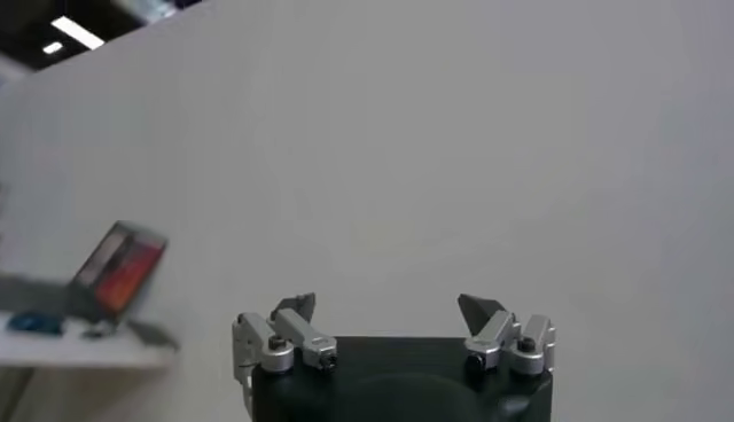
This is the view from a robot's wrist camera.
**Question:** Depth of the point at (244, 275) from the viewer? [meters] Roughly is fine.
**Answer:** 0.75 meters.

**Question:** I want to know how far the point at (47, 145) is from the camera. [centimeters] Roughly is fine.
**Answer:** Depth: 114 centimeters.

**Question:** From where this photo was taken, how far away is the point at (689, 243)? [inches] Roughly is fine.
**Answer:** About 18 inches from the camera.

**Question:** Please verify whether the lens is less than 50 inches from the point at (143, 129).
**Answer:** Yes

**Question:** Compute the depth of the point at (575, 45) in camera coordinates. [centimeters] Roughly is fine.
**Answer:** Approximately 56 centimeters.

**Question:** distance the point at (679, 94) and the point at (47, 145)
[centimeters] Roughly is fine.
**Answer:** Around 153 centimeters, point to point.

